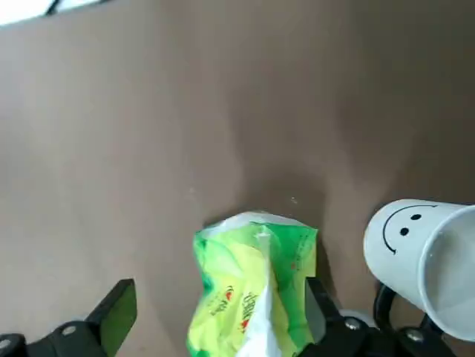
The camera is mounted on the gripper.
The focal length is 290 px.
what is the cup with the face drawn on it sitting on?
a plain brownish surface
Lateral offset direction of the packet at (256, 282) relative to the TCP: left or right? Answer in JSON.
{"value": "right"}
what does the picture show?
a green and yellow packet and a white mug with a smiley face on a plain brownish surface, with dark gripper fingers at the bottom.
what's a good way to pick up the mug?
grip it gently by its handle or rim so it doesn't slip or chip.
